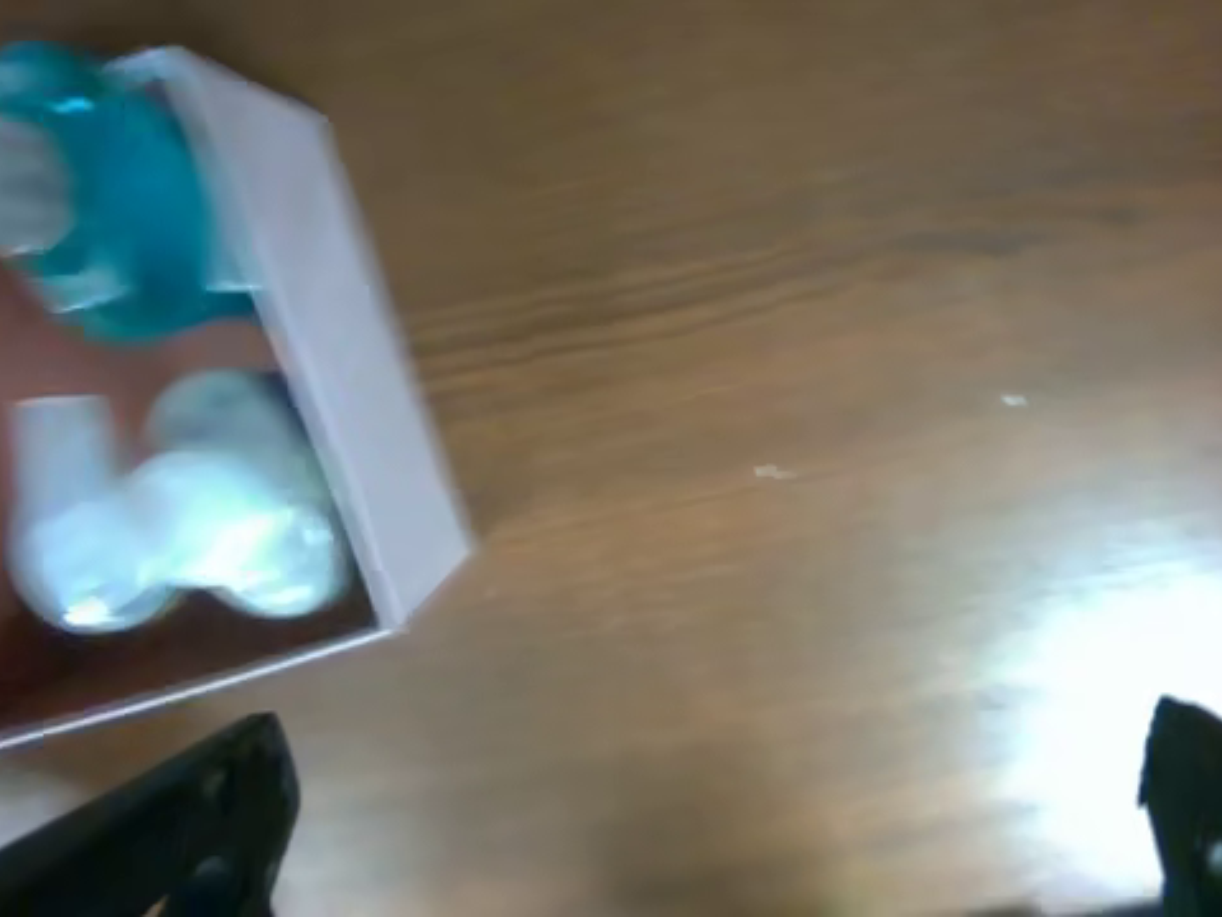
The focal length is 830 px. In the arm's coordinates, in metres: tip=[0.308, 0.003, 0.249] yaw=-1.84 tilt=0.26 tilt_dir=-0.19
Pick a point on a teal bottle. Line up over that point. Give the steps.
Teal bottle: at (123, 189)
Spot straight below the gripper: (704, 432)
Gap right in the picture ≈ -0.154 m
Gap up in the picture ≈ 0.082 m
Picture right, in the arm's axes = (cos(yaw), sin(yaw)) = (cos(-1.84), sin(-1.84)) = (-0.266, -0.964)
Picture up, in the arm's axes = (-sin(yaw), cos(yaw)) = (0.964, -0.266)
Move = gap right × picture right + gap up × picture up = -0.154 × (-0.266, -0.964) + 0.082 × (0.964, -0.266) = (0.120, 0.127) m
Goal = tip + move = (0.308, 0.003) + (0.120, 0.127) = (0.428, 0.130) m
Distance to move = √(0.120² + 0.127²) = 0.175 m
Already lined up (within 0.02 m)? 0.175 ≥ 0.02, so no
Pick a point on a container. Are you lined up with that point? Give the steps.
Container: at (365, 436)
Spot straight below the gripper: (704, 432)
Gap right in the picture ≈ -0.120 m
Gap up in the picture ≈ 0.006 m
Picture right, in the arm's axes = (cos(yaw), sin(yaw)) = (cos(-1.84), sin(-1.84)) = (-0.266, -0.964)
Picture up, in the arm's axes = (-sin(yaw), cos(yaw)) = (0.964, -0.266)
Move = gap right × picture right + gap up × picture up = -0.120 × (-0.266, -0.964) + 0.006 × (0.964, -0.266) = (0.038, 0.114) m
Goal = tip + move = (0.308, 0.003) + (0.038, 0.114) = (0.346, 0.117) m
Distance to move = √(0.038² + 0.114²) = 0.120 m
Lined up (within 0.02 m)? 0.120 ≥ 0.02, so no
